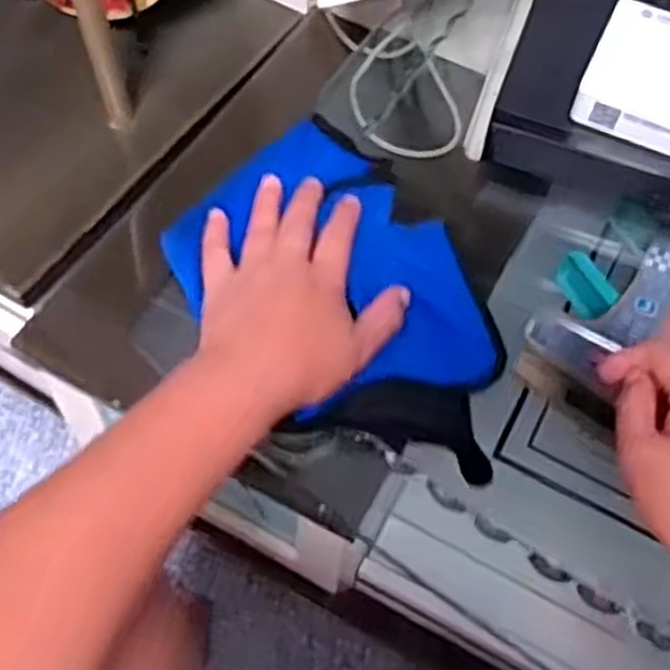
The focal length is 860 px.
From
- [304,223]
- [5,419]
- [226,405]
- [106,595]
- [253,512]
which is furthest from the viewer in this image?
[5,419]

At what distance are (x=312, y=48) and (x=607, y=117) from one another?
46.2cm

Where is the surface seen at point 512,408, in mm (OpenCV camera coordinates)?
(159, 66, 764)

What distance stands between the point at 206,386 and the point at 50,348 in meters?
0.34

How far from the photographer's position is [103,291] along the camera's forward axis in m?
0.78

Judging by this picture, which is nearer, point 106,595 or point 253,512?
point 106,595

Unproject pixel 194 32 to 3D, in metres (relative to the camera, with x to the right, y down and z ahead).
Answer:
(-0.148, -0.319, 0.899)

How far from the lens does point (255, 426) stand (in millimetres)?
447

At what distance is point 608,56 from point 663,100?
0.05 meters

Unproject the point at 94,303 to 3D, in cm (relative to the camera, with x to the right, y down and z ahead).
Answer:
(-21.1, -2.8, 76.9)

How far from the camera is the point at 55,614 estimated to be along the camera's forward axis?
0.38 metres

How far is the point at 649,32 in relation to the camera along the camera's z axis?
23.29 inches

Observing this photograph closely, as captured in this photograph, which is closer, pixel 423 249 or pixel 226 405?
pixel 226 405

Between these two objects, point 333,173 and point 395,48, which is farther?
point 395,48

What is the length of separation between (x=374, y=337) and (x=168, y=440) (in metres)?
0.15

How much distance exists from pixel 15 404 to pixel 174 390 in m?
0.70

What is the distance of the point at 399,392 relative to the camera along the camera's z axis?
1.699 ft

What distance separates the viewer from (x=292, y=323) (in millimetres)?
484

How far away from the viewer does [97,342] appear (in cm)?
76.0

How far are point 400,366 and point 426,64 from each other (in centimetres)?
37.3

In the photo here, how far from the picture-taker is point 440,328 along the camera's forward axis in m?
0.54

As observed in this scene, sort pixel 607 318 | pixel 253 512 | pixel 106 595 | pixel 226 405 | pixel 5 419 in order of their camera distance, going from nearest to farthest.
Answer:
pixel 106 595, pixel 226 405, pixel 607 318, pixel 253 512, pixel 5 419

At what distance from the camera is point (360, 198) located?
58.9 centimetres
